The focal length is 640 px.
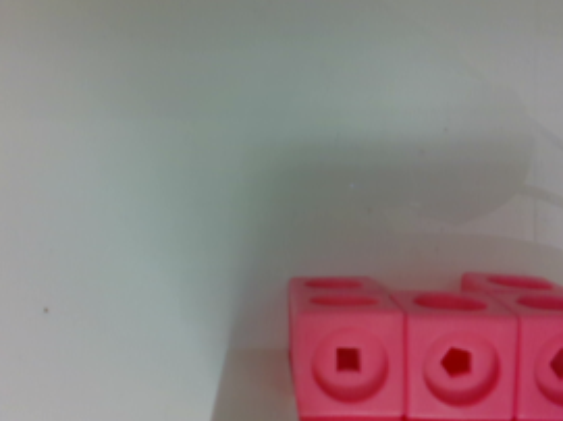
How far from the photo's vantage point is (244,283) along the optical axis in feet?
0.488

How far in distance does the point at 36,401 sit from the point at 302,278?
0.222 ft

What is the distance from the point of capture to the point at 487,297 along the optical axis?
126mm

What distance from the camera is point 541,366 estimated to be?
113mm

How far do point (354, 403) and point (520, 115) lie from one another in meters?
0.079

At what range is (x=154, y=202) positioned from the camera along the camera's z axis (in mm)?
147

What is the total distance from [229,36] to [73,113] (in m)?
0.040

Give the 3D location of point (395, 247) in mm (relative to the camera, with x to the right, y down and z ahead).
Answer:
(27, 9, 150)

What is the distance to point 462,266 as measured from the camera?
15.0 cm

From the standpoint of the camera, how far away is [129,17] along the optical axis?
14.5cm

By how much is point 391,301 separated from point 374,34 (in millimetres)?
63

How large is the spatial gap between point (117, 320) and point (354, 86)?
0.254ft

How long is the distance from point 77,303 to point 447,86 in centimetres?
9.9

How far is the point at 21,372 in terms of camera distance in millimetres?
148

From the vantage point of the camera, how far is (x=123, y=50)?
0.145 meters

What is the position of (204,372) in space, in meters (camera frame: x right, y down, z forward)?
(-0.018, 0.038, 0.149)

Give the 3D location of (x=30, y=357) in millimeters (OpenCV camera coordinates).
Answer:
(-58, 34, 148)

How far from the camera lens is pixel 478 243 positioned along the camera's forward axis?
15.0 centimetres
